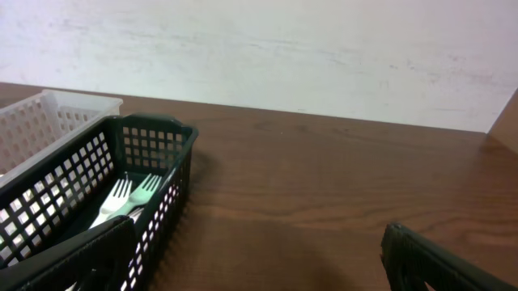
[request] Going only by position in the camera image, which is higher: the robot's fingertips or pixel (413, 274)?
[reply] the robot's fingertips
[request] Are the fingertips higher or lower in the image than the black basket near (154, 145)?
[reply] lower
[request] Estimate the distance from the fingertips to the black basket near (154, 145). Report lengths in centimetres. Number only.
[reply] 29.8
